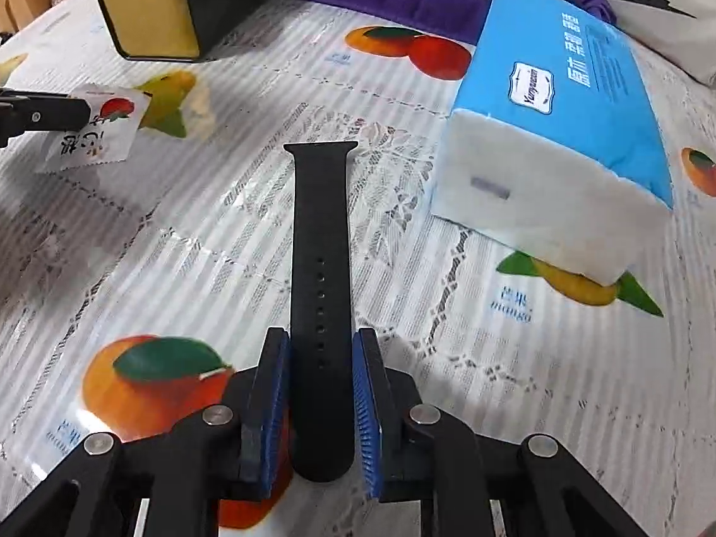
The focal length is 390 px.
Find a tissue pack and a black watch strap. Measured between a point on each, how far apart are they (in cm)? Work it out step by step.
Tissue pack: pixel (552, 158), depth ≈ 10.4 cm
Black watch strap: pixel (321, 409), depth ≈ 11.2 cm
Gap across the image ≈ 10.6 cm
Depth gap = 11.2 − 10.4 = 0.8 cm
Straight-line distance = √(gap across the image² + depth gap²) = √(10.6² + 0.8²) = 10.6 cm
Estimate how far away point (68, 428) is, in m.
0.11
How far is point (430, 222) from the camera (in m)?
0.15
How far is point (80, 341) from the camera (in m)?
0.13
